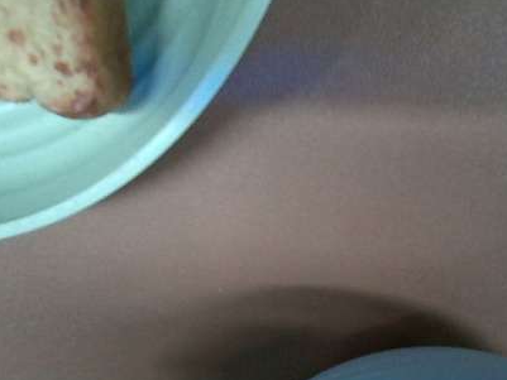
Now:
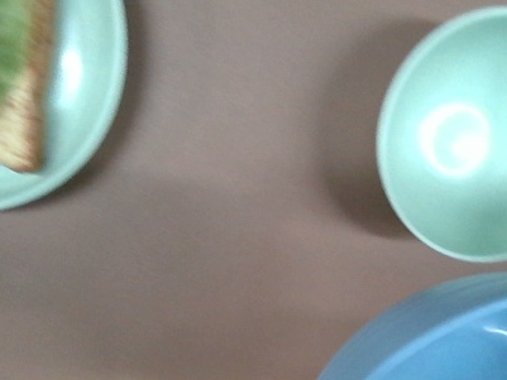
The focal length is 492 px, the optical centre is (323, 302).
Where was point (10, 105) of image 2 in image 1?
out of view
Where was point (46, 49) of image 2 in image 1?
out of view
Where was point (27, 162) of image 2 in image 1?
[91, 85]
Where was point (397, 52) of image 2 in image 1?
out of view
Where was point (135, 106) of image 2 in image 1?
out of view
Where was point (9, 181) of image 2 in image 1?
[64, 141]
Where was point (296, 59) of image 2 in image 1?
out of view
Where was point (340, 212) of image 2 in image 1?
out of view
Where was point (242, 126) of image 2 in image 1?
out of view
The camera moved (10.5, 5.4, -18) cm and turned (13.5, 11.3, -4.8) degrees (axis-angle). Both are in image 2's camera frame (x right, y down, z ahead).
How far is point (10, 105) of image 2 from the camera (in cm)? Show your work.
Same point in image 1: out of view, so can't triangulate
Depth ≈ 26.0 cm
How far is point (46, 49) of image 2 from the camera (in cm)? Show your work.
Same point in image 1: out of view, so can't triangulate
Depth ≈ 26.2 cm
